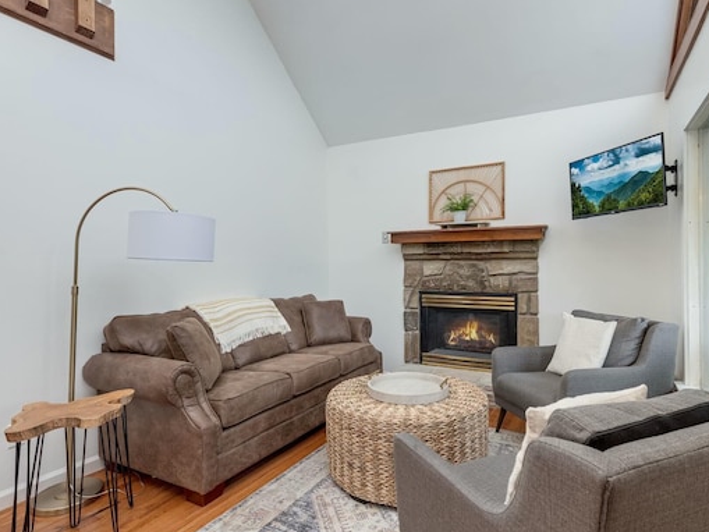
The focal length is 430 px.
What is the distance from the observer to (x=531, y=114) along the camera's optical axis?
396 centimetres

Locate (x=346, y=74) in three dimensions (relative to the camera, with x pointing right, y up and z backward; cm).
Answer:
(-8, 186, -422)

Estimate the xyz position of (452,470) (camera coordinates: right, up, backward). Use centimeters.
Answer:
(30, -63, -133)

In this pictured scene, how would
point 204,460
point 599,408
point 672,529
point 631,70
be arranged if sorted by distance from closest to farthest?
point 672,529, point 599,408, point 204,460, point 631,70

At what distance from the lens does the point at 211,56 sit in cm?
352

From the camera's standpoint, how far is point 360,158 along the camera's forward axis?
192 inches

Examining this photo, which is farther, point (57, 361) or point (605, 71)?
point (605, 71)

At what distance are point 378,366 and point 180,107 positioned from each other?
2619mm

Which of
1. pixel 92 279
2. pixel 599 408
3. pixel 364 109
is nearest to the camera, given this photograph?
pixel 599 408

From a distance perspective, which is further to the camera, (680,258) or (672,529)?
(680,258)

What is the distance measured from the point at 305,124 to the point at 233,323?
97.6 inches

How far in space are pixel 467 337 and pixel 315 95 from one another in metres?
2.95

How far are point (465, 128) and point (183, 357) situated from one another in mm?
3333

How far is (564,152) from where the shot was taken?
12.5 ft

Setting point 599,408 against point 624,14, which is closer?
point 599,408

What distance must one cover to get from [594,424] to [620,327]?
6.77 feet

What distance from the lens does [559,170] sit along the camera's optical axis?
3834 mm

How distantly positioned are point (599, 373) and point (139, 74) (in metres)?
3.40

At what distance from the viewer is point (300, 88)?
4.51m

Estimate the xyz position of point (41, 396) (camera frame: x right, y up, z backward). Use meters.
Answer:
(-1.68, -0.70, -2.42)

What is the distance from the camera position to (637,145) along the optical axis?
9.56ft

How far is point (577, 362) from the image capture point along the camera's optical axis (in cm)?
265

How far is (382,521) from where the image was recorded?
1.96 metres
